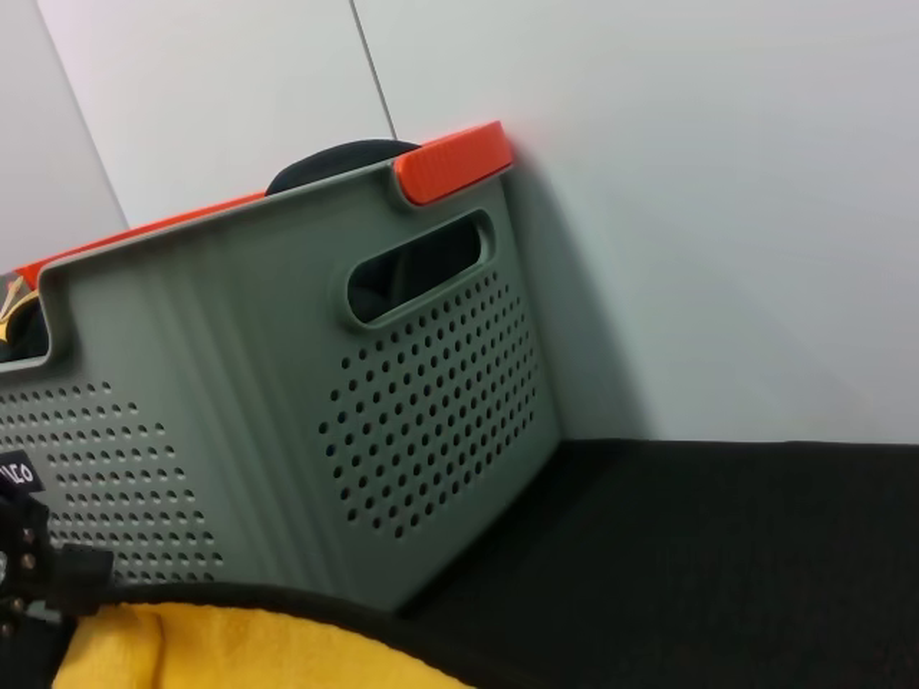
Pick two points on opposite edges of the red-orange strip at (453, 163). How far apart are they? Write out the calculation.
True size ~ 2.6 cm
Edges: (442, 138), (464, 186)
Size in the image = sqrt((464 - 442)**2 + (186 - 138)**2) = 53 px
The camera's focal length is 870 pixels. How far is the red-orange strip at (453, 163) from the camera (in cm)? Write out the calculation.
Depth = focal length * true size / size in the image = 870 * 2.6 / 53 = 42.7 cm
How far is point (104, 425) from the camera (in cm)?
38.1
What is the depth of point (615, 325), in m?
0.512
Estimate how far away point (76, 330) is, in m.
0.358
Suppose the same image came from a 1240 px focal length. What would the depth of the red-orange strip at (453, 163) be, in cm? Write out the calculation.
Depth = focal length * true size / size in the image = 1240 * 2.6 / 53 = 60.8 cm
